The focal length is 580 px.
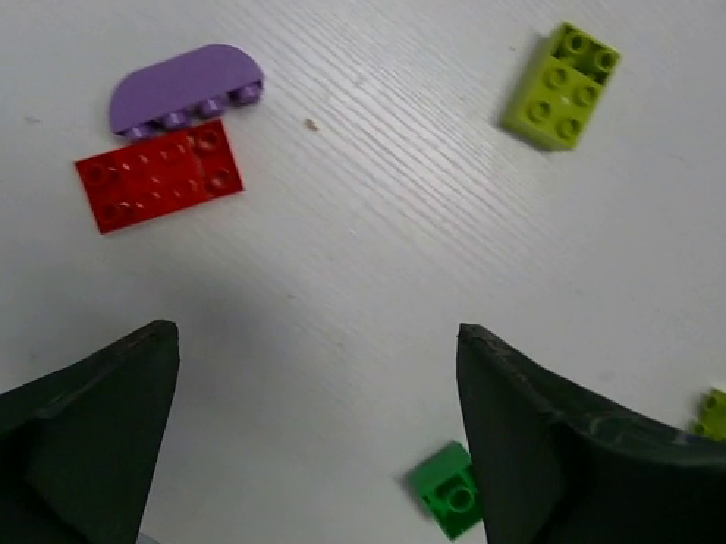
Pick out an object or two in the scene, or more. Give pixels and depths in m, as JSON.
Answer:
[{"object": "purple rounded brick", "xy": [188, 88], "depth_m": 0.220}, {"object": "red plate", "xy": [160, 175], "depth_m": 0.235}, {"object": "lime brick", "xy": [562, 84], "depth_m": 0.256}]

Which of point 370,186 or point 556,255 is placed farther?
point 556,255

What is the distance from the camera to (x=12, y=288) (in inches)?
9.79

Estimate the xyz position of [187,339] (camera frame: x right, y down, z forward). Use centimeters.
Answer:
(-8.2, 3.2, 26.6)

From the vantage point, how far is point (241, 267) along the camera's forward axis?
0.27 m

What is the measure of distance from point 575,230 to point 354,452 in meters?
0.16

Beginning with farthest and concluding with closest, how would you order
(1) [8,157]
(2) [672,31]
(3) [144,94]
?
1. (2) [672,31]
2. (1) [8,157]
3. (3) [144,94]

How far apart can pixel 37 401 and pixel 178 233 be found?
0.579ft

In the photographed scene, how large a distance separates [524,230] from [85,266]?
208 mm

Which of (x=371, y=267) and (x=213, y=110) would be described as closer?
(x=213, y=110)

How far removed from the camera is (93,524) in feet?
0.32

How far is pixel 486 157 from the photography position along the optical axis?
27.8 cm

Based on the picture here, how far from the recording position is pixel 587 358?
30.4 cm

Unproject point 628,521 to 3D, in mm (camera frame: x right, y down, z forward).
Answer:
(28, 27, 62)

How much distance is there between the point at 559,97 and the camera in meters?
0.26

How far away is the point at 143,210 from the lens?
0.778 feet

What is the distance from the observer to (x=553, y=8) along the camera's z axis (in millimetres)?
273

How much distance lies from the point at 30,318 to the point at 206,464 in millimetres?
107
